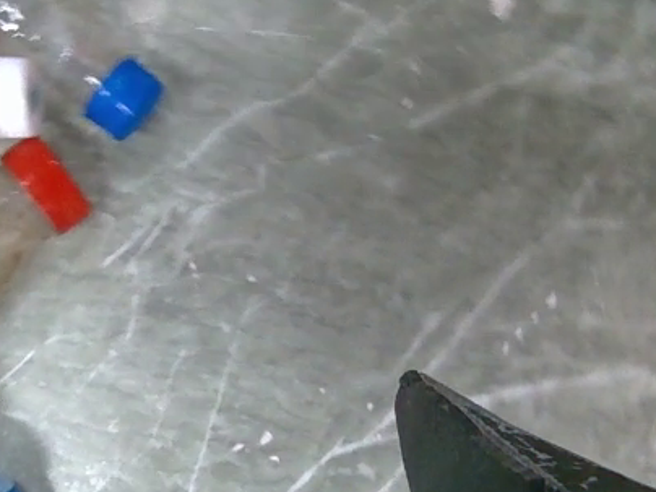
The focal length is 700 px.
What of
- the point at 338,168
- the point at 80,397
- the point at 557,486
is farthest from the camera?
the point at 338,168

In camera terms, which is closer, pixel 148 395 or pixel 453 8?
pixel 148 395

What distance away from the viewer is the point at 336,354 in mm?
316

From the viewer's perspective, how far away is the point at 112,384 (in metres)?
0.298

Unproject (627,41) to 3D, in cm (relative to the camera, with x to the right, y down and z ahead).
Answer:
(13.3, -9.2, 34.8)

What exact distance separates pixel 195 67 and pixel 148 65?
0.068ft

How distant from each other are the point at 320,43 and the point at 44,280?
161 millimetres

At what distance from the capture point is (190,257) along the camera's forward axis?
30.7cm

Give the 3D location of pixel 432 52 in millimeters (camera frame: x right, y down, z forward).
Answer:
(45, -86, 331)

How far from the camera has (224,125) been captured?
1.024ft

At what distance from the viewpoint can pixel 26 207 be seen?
265 millimetres

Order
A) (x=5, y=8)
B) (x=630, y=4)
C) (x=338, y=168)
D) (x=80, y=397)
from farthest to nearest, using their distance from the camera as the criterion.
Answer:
(x=630, y=4), (x=338, y=168), (x=80, y=397), (x=5, y=8)

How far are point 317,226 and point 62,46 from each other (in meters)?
0.130

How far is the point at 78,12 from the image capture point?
0.281 meters

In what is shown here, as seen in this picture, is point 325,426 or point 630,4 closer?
point 325,426

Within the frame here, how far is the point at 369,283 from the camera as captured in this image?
12.63 inches

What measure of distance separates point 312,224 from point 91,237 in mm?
98

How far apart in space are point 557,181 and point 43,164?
0.226 metres

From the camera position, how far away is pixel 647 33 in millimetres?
349

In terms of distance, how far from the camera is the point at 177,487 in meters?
0.301

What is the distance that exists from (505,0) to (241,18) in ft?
0.392

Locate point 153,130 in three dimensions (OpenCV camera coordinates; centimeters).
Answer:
(-7.8, -5.1, 30.6)
